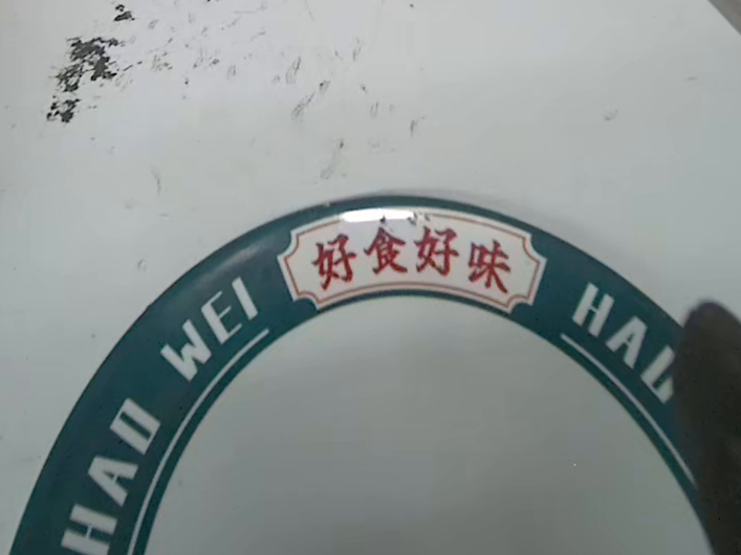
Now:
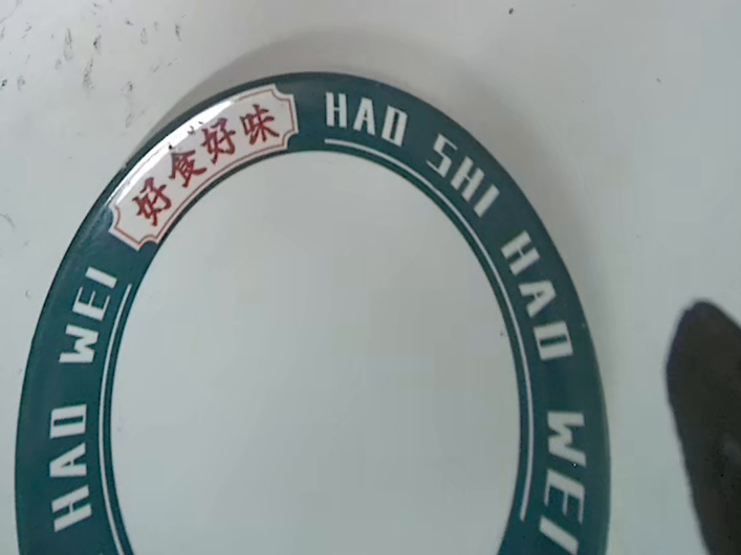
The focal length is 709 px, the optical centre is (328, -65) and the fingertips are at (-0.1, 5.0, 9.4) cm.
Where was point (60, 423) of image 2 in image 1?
[125, 422]
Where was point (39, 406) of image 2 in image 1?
[111, 393]
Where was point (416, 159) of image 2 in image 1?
[674, 429]
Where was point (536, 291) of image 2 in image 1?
out of view
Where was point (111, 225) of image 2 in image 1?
[282, 254]
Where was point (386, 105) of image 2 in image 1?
[664, 343]
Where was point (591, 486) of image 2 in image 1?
out of view
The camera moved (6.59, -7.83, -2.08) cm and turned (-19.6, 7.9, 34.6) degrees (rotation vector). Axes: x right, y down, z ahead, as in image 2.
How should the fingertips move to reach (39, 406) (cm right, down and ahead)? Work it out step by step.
In image 1: (111, 393)
Lens distortion: small
With the camera's turn undone = (111, 393) rotated by (19.6, -7.9, -34.6) degrees = (247, 180)
Shift in y = 180 - 406 = -226 px
Pixels from centre = 180 - (-65) = 245 px
Depth = (focal length * move down - pixels from centre * move ahead) / shift = (709 * (-7.83) - 245 * (-2.08)) / (-226) = (-5551.47 - (-509.6)) / (-226) = -5041.87 / (-226) = 22.3 cm
Right of the camera ≈ -9.1 cm
Down from the camera ≈ 14.0 cm
Offset = (right, down, depth) - fingertips = (-9.1, 14.0, 22.3) - (-0.1, 5.0, 9.4) = (-9.0, 9.0, 12.9) cm
Between the fingers? no
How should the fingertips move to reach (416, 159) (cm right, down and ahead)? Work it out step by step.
In image 1: (674, 429)
Lens distortion: small
With the camera's turn undone = (674, 429) rotated by (19.6, -7.9, -34.6) degrees = (650, -77)
Shift in y = -77 - 159 = -236 px
Pixels from centre = -77 - (-65) = -12 px
Depth = (focal length * move down - pixels from centre * move ahead) / shift = (709 * (-7.83) - (-12) * (-2.08)) / (-236) = (-5551.47 - 24.96) / (-236) = -5576.43 / (-236) = 23.6 cm
Right of the camera ≈ 3.0 cm
Down from the camera ≈ 7.0 cm
Offset = (right, down, depth) - fingertips = (3.0, 7.0, 23.6) - (-0.1, 5.0, 9.4) = (3.1, 2.0, 14.2) cm
Between the fingers? no
